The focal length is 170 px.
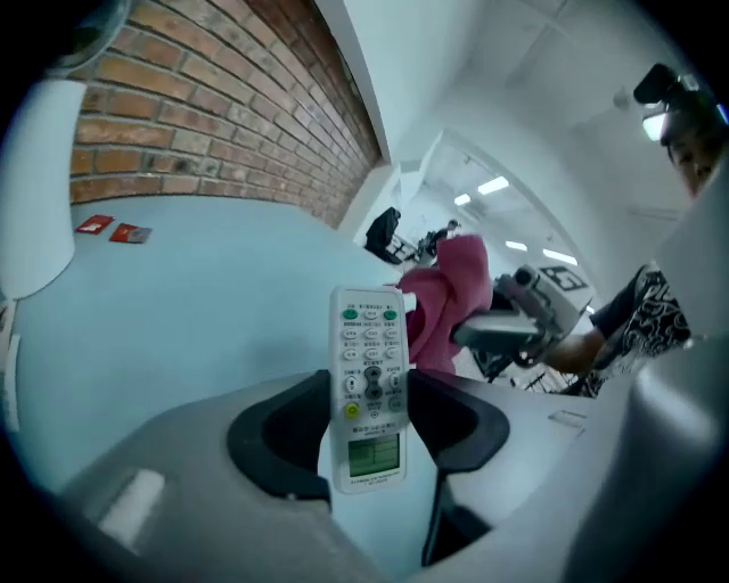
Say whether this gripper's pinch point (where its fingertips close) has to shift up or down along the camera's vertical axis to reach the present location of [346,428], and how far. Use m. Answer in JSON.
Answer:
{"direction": "down", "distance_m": 0.035}

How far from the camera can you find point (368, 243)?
2.74m

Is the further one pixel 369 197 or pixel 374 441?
pixel 369 197

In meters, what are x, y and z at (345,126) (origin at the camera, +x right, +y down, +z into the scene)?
(-0.120, -0.858, 0.727)

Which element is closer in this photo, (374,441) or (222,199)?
(374,441)

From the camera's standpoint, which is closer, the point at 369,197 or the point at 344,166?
the point at 344,166

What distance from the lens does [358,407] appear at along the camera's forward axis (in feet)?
0.30

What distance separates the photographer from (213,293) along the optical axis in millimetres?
186

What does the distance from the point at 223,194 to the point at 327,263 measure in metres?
0.44

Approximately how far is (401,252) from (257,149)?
9.749 ft

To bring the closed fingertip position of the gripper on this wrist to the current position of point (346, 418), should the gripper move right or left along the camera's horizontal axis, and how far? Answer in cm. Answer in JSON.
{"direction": "left", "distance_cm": 2.1}

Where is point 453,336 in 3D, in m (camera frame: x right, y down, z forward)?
(0.062, 0.037, 0.114)

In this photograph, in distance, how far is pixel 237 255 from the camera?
0.27 metres

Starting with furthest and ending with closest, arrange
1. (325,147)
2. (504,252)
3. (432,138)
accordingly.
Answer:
1. (504,252)
2. (432,138)
3. (325,147)

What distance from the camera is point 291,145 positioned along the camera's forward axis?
0.54 meters

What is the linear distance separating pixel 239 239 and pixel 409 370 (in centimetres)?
40.4

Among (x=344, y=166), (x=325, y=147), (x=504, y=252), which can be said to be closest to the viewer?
(x=325, y=147)

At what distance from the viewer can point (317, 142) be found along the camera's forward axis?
25.89 inches

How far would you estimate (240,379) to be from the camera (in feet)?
0.44

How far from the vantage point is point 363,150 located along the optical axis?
107.8 centimetres

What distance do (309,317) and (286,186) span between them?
73.0 centimetres

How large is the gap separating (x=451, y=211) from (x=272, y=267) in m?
4.59

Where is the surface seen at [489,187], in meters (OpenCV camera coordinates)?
(2.356, -1.910, 2.655)

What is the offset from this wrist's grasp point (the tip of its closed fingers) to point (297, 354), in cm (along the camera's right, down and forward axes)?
(-9.5, 3.3, 8.6)

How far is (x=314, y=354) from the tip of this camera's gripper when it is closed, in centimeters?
13.1

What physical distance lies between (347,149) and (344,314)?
1.19 m

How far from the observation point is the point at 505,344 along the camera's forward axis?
0.340 feet
